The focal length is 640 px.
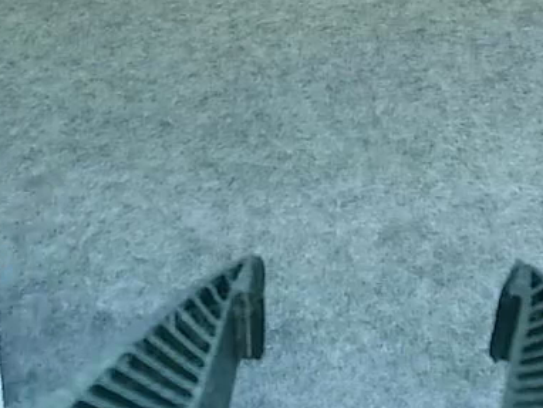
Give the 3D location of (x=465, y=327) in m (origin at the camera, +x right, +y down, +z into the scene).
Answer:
(0.068, 0.043, 0.226)

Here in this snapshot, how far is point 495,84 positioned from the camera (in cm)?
29.1

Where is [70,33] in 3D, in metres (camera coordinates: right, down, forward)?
(-0.112, -0.095, 0.359)

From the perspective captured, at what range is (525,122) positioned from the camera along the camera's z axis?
0.904 ft

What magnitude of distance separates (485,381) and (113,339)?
133 millimetres

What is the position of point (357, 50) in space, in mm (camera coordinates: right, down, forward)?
(44, -78, 318)

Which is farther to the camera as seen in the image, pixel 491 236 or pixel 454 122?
pixel 454 122

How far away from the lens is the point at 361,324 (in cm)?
23.3

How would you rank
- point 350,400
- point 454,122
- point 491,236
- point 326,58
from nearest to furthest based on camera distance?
point 350,400
point 491,236
point 454,122
point 326,58

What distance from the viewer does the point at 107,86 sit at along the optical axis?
1.077 ft

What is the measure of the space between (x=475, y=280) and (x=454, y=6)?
0.534 ft

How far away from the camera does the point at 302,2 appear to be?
1.139 feet

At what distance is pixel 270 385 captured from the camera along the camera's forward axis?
226mm

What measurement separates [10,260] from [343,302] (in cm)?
13.8

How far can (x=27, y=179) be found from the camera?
0.299 metres

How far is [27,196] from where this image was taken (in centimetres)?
29.2

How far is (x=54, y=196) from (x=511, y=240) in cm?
19.4

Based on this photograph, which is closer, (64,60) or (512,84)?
(512,84)

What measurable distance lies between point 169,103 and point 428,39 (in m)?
0.134

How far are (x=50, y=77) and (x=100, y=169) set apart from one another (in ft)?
0.249

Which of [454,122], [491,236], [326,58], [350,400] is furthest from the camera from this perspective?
[326,58]

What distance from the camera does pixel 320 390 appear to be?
222 millimetres
